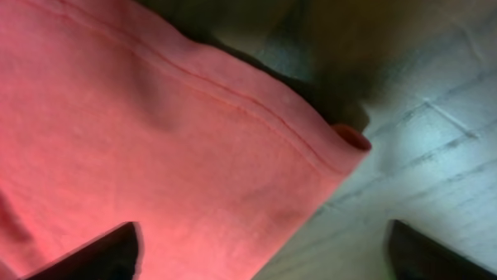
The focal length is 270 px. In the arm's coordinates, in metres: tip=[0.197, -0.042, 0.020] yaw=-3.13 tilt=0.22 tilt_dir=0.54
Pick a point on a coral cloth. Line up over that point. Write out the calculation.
Coral cloth: pixel (158, 137)
Spot straight below the gripper: (276, 181)
Offset right in the image ≈ -0.057 m
Offset up in the image ≈ 0.016 m
Image right, in the arm's axes = (cos(yaw), sin(yaw)) = (cos(-3.13), sin(-3.13)) = (-1.000, -0.012)
Image up, in the arm's axes = (-sin(yaw), cos(yaw)) = (0.012, -1.000)
Move = offset right * image right + offset up * image up = -0.057 * (-1.000, -0.012) + 0.016 * (0.012, -1.000) = (0.057, -0.015) m
Goal = tip + move = (0.197, -0.042) + (0.057, -0.015) = (0.254, -0.057) m
Distance to move = sqrt(0.057^2 + (-0.015)^2) = 0.059 m
Lined up to begin with (within 0.02 m)? 0.059 >= 0.02, so no
